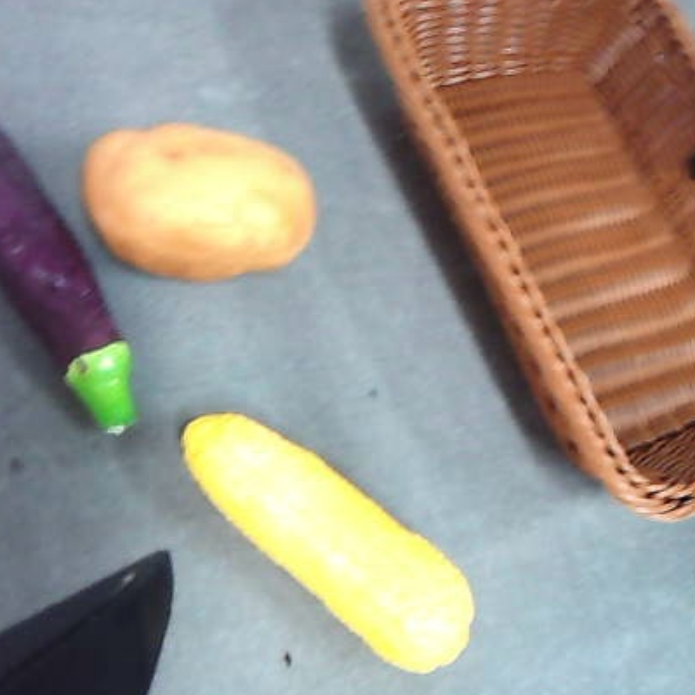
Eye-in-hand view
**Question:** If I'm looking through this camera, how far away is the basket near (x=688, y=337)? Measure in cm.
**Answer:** 45.2cm

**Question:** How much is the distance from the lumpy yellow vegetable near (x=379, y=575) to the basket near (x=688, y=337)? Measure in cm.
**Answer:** 25.3cm

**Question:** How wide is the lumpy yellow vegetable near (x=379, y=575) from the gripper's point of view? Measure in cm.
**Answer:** 3.9cm

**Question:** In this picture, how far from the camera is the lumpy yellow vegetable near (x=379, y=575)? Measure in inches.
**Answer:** 11.4in

